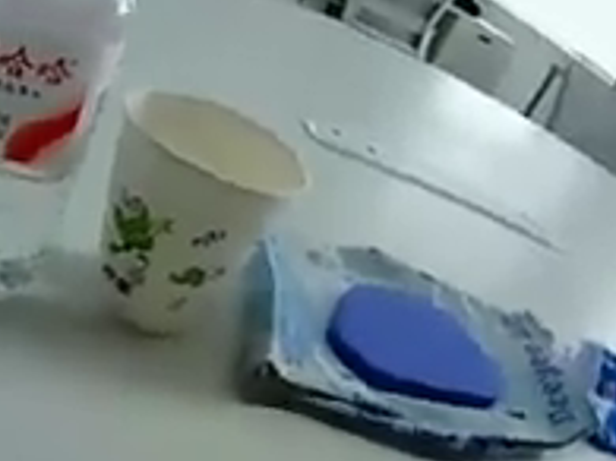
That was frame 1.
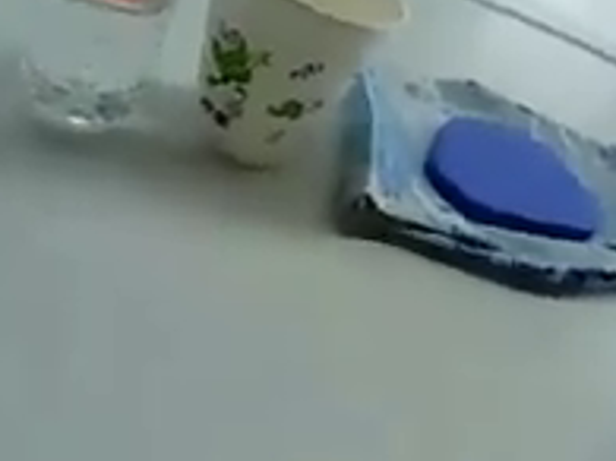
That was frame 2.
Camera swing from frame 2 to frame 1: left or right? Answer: right
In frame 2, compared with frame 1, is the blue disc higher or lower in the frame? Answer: higher
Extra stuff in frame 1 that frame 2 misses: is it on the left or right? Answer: right
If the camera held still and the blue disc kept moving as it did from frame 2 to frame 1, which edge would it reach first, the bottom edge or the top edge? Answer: the bottom edge
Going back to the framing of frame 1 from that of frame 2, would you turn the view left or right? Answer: right
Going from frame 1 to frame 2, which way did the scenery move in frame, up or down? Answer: up
